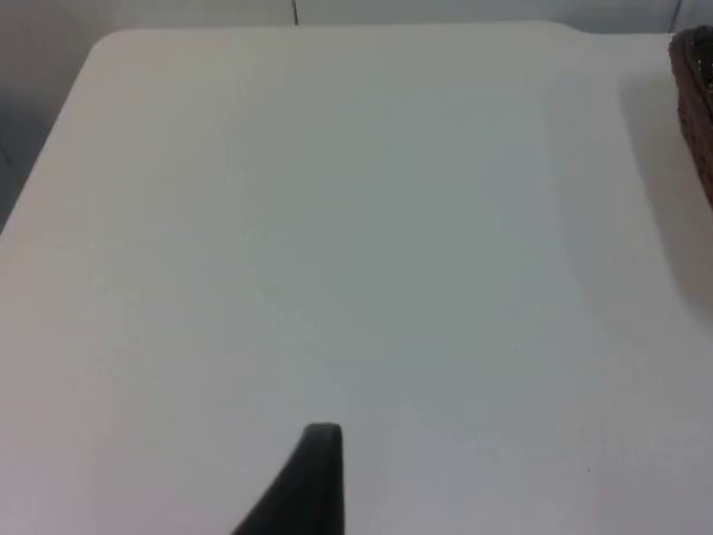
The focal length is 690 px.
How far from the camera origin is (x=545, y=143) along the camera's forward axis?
1.996 ft

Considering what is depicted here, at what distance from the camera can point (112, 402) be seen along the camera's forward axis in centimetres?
45.2

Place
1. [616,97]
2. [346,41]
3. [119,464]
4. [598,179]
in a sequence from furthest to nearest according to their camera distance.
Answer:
[346,41] → [616,97] → [598,179] → [119,464]

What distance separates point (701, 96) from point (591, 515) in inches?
13.25

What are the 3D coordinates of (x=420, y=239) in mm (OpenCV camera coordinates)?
(50, -22, 538)

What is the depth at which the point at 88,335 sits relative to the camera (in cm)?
48.9

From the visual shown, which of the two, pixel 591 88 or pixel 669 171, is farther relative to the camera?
pixel 591 88

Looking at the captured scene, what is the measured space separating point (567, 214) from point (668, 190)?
88 millimetres

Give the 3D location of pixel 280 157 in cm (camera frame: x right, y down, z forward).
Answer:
(-6.6, -9.6, 60.8)

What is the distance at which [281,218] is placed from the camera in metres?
0.557

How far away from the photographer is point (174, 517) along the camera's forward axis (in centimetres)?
40.1

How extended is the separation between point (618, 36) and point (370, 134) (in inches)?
11.54

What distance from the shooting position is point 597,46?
0.705 metres

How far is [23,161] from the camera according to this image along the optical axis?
2.938 feet

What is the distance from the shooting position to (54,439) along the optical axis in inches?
17.19

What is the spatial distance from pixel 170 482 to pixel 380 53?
0.473 m

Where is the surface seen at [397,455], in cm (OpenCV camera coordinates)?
(2.5, 11.4, 42.1)

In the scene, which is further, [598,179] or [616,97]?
[616,97]

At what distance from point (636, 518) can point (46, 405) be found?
0.368 meters

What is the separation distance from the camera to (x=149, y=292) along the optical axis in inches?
20.17

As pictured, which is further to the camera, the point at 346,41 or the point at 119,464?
the point at 346,41

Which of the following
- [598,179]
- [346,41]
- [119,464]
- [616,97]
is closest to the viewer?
[119,464]

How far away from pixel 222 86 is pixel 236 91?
1.7 cm
